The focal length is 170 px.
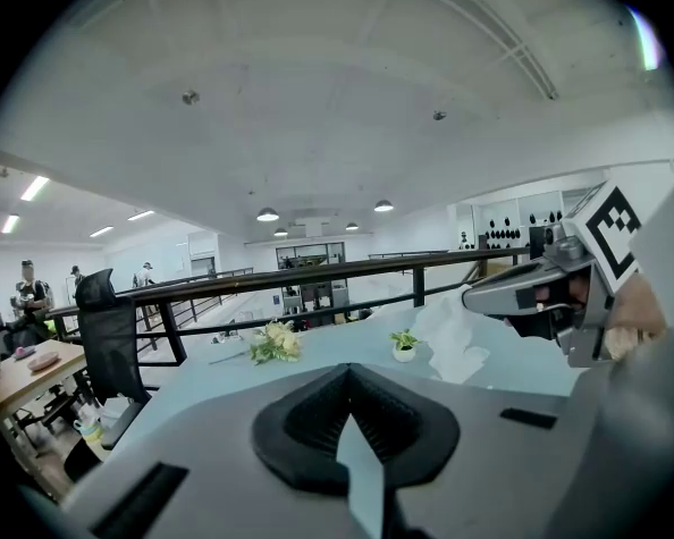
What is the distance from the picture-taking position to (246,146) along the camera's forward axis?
2828 mm

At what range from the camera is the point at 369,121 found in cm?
257.8

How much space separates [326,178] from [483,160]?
3.754m

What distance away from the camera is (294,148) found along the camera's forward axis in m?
3.135

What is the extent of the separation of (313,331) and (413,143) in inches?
167.52

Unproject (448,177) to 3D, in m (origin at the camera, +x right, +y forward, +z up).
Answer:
(2.625, 3.369, 2.229)

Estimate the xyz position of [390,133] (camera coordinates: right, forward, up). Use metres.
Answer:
(1.042, 2.850, 2.748)

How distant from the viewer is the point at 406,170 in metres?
4.202

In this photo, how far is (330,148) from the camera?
128.57 inches

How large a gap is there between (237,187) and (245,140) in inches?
69.10

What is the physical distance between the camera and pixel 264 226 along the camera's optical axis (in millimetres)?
6114

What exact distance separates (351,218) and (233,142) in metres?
4.935

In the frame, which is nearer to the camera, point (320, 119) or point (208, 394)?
point (208, 394)

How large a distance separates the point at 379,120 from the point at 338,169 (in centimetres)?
169.7

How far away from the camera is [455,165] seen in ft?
9.929

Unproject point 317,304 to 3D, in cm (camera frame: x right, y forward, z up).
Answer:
(-93.2, 786.1, -164.1)

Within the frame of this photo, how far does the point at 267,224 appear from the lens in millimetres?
6099

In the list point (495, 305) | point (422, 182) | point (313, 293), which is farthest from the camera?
point (313, 293)

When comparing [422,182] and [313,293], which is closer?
[422,182]

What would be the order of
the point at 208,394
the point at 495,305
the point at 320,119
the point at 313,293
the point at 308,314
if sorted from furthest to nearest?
the point at 313,293, the point at 320,119, the point at 308,314, the point at 208,394, the point at 495,305

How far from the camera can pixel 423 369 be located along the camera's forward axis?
36.0 centimetres

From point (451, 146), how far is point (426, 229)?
7.969 ft

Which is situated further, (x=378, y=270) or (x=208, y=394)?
(x=378, y=270)
